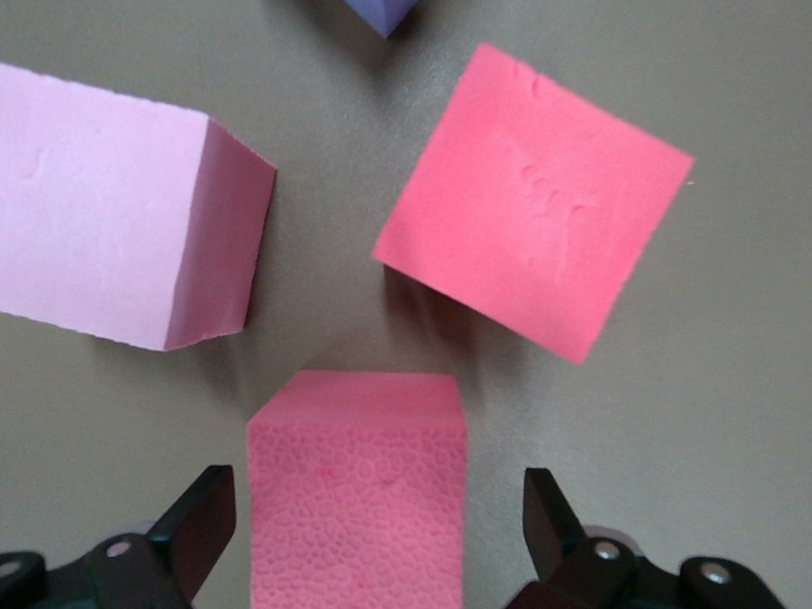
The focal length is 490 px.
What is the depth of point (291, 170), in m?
0.181
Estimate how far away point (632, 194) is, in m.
0.122
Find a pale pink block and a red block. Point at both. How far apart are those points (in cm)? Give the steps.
Pale pink block: pixel (121, 209), depth ≈ 12.3 cm
Red block: pixel (357, 476), depth ≈ 13.2 cm
Offset in the image plane ≈ 9.1 cm
Depth offset = 13.2 - 12.3 = 0.9 cm
Distance = √(offset in the image plane² + depth offset²) = √(9.1² + 0.9²) = 9.1 cm
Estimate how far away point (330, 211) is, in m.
0.183
